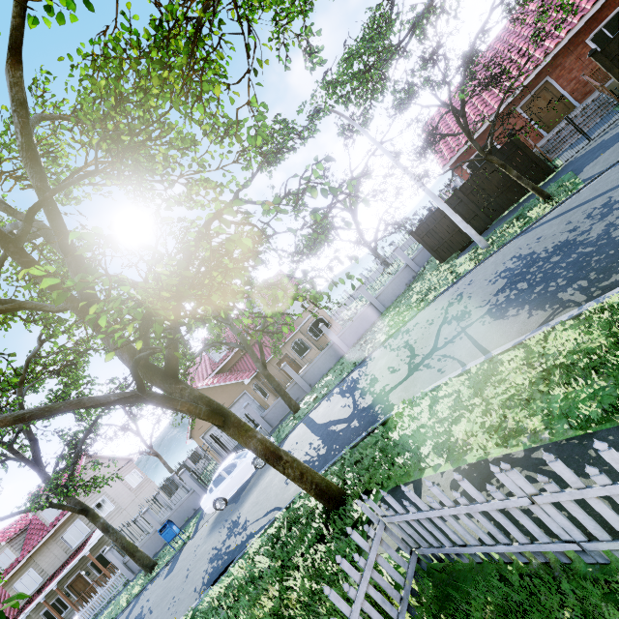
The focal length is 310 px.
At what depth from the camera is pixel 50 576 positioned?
23.7 metres

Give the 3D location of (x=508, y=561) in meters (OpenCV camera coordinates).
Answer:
(2.13, 2.70, 3.32)

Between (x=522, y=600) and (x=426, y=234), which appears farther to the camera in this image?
(x=426, y=234)

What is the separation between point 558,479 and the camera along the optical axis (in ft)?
11.7

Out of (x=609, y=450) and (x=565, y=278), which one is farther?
(x=565, y=278)

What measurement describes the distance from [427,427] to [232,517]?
1066cm

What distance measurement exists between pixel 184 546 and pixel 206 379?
43.5 feet

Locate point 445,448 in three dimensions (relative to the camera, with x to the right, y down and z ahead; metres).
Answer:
(2.46, 2.52, 5.61)

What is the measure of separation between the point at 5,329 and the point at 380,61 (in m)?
14.6

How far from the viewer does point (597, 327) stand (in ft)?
16.4

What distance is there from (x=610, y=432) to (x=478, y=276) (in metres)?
8.98

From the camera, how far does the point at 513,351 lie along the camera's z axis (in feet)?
20.2

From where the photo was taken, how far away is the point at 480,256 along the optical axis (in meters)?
12.8

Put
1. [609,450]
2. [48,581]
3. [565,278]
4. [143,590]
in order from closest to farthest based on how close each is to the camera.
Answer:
[609,450] < [565,278] < [143,590] < [48,581]

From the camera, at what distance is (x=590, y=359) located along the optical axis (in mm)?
4492

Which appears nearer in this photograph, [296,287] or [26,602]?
[296,287]

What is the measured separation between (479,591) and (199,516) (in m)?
19.2

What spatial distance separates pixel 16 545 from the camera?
24281 millimetres

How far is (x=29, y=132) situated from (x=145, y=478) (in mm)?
35253

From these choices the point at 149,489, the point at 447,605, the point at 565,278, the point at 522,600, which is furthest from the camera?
the point at 149,489

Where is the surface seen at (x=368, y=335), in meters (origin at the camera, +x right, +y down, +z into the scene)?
(3.62, 1.56, 18.83)

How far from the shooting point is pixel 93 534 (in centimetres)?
2361

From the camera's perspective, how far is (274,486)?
1177cm
